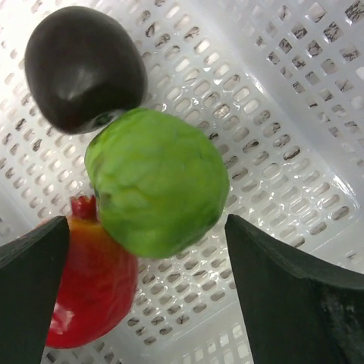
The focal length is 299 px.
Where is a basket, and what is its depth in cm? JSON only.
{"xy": [278, 99], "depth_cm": 17.6}
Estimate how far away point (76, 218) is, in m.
0.165
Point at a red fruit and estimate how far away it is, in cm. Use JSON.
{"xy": [92, 284], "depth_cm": 14.4}
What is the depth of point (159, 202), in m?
0.123
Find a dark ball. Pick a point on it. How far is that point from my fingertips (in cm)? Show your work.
Where the fingertips would meet: pixel (147, 223), depth ≈ 14.9 cm
Dark ball: pixel (85, 68), depth ≈ 13.6 cm
Ahead = object depth - fingertip depth = 13.6 - 14.9 = -1.3 cm
Right of the fingertips ≈ -2.8 cm
Down from the fingertips ≈ -7.3 cm
Total distance = √(ahead² + right² + down²) = √((-1.3)² + (-2.8)² + (-7.3)²) = 7.9 cm
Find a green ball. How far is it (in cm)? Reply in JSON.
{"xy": [157, 183], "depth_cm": 12.2}
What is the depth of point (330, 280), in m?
0.068
